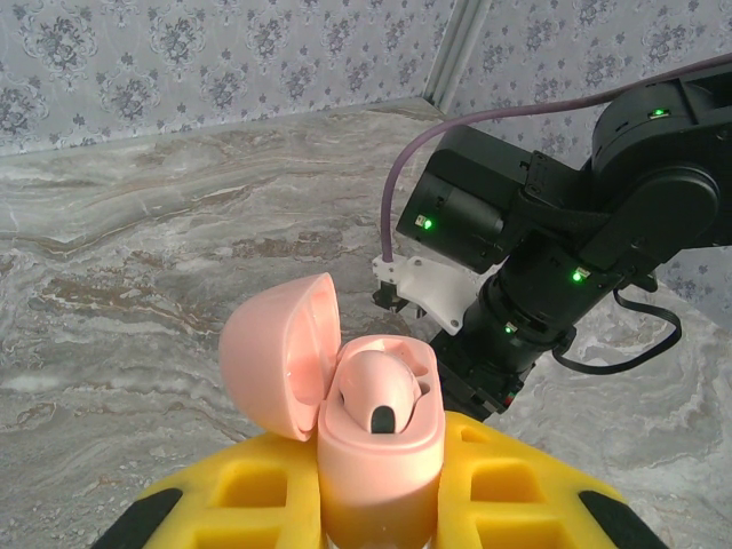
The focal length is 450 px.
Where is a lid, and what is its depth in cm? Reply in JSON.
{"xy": [280, 340], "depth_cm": 6.9}
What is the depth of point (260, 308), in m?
0.08
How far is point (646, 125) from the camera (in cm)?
17.8
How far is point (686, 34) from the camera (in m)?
0.56
